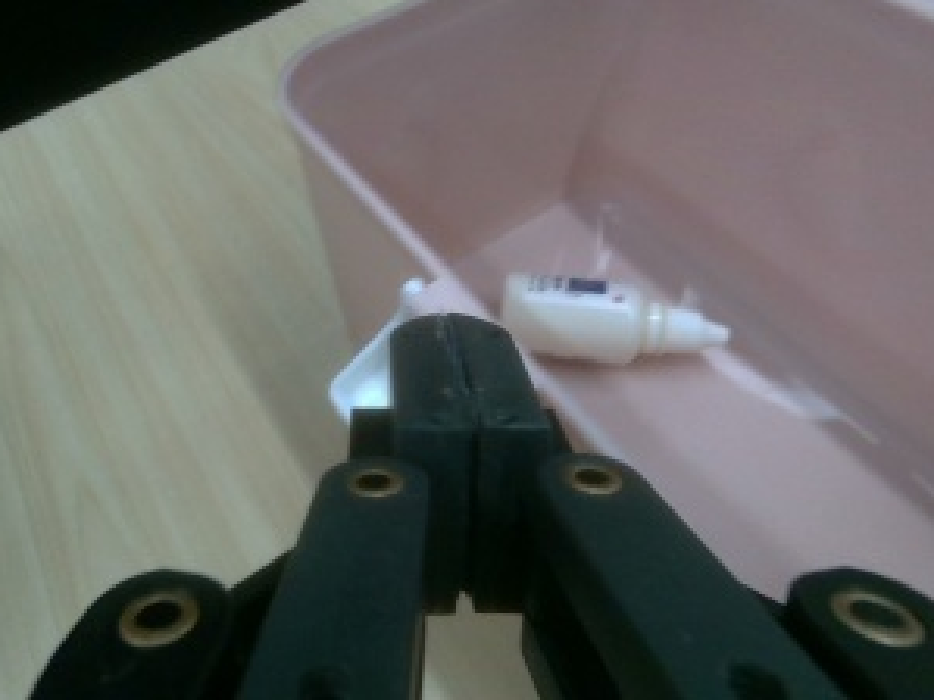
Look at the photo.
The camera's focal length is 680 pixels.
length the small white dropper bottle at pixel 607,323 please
I'd say 86 mm.
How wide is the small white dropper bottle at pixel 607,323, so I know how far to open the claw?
Looks like 31 mm.
